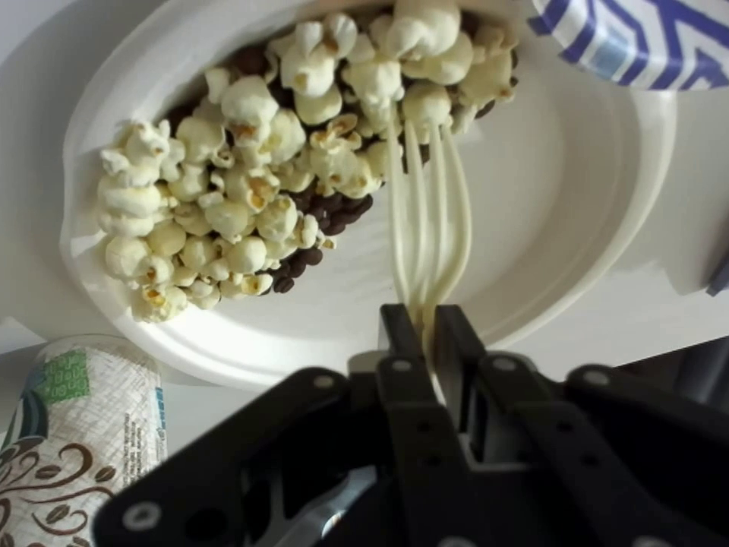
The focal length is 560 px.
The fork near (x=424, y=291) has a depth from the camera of 17.0 cm.
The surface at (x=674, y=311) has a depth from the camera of 33.3 cm.
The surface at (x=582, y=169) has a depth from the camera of 21.9 cm.
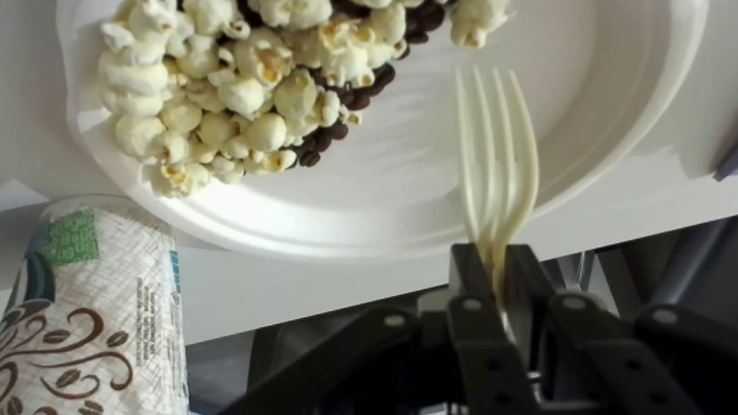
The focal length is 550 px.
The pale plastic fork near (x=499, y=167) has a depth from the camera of 17.3 cm.
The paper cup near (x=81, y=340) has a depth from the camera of 21.2 cm.
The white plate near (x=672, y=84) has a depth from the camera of 20.3 cm.
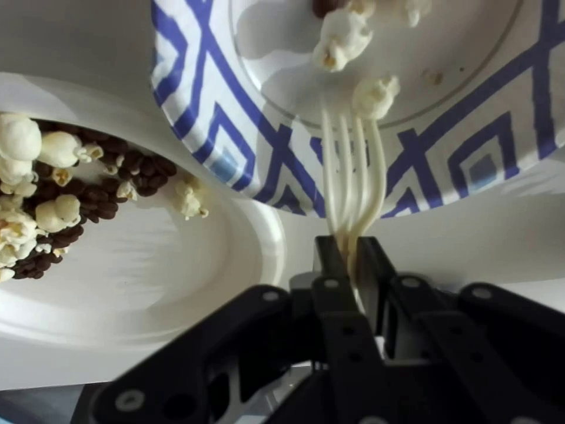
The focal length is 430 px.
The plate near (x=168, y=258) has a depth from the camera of 25.9 cm.
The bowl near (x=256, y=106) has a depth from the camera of 17.0 cm.
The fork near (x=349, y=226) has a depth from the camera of 16.8 cm.
